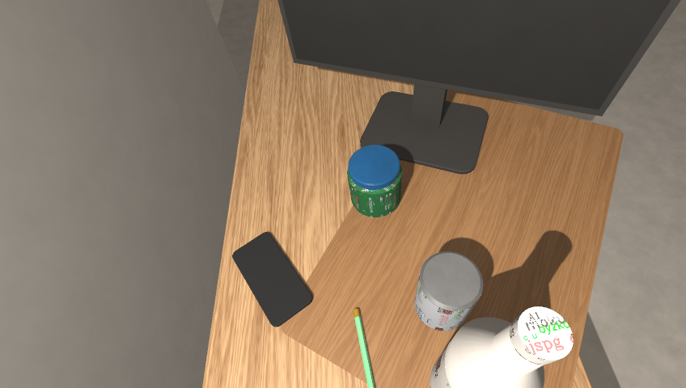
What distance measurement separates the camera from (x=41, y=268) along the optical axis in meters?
0.474

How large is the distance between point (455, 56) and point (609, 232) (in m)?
1.018

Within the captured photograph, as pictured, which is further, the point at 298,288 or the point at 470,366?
the point at 298,288

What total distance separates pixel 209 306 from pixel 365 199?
0.616 m

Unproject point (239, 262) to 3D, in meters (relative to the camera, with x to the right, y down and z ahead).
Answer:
(-0.169, 0.111, 0.579)

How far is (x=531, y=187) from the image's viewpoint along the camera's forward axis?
606 mm

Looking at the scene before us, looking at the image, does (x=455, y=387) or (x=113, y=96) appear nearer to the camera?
(x=455, y=387)

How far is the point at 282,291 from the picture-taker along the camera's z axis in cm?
54.4

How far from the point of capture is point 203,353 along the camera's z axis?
2.890 feet

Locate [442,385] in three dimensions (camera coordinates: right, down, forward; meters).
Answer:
(0.103, 0.197, 0.366)

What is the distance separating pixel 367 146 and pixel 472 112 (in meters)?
0.267

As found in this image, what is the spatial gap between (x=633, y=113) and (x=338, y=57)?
56.69 inches

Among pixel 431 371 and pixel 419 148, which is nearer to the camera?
pixel 431 371

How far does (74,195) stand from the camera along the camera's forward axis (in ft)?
1.774

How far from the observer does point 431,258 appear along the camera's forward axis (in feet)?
1.449

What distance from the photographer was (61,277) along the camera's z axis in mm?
503

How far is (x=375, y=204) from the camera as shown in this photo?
1.859 feet
